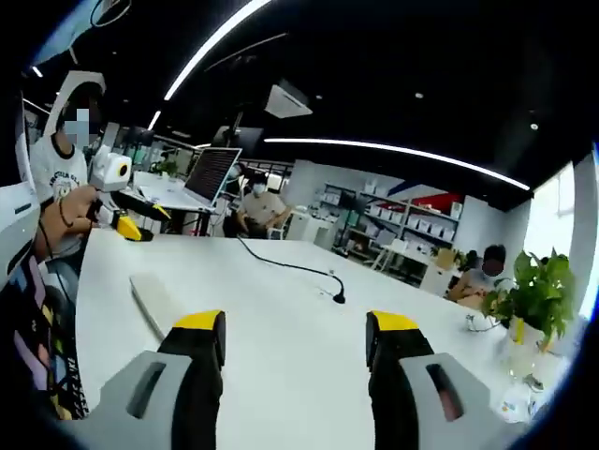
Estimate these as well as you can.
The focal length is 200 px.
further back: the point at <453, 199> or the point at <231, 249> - the point at <453, 199>
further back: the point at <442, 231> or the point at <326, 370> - the point at <442, 231>
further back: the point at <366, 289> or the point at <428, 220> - the point at <428, 220>
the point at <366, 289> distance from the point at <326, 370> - 0.488 m
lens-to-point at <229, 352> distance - 0.234 m
